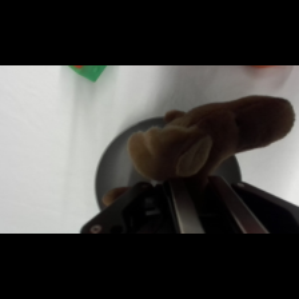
Has the deer at pixel (214, 136) got more than 20 cm of space between it and the camera?
(1) No (2) Yes
(1) No
What depth does the camera see pixel (47, 111) at?
(1) 48.2 cm (2) 95.2 cm (3) 24.4 cm (4) 188.2 cm
(3) 24.4 cm
what depth is pixel (55, 112) at
(1) 5.2 cm (2) 11.2 cm (3) 52.9 cm (4) 24.4 cm
(4) 24.4 cm
What's the camera depth reading for pixel (104, 96)?
(1) 23.5 cm (2) 16.1 cm (3) 34.3 cm (4) 50.1 cm
(1) 23.5 cm
From this vantage point, how far off is pixel (41, 88)?
(1) 48.6 cm (2) 16.6 cm (3) 34.0 cm (4) 23.8 cm
(4) 23.8 cm
